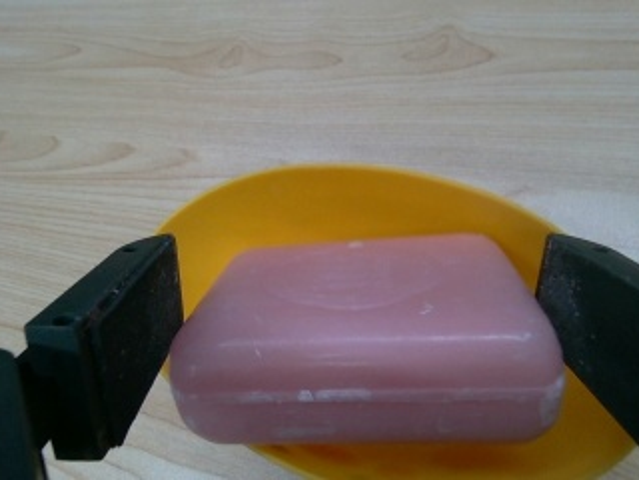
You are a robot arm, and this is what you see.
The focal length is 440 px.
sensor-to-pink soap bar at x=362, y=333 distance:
7 cm
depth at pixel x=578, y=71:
17 cm
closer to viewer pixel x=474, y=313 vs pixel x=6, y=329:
pixel x=474, y=313
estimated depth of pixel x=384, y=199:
12 cm
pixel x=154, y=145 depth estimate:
21 cm
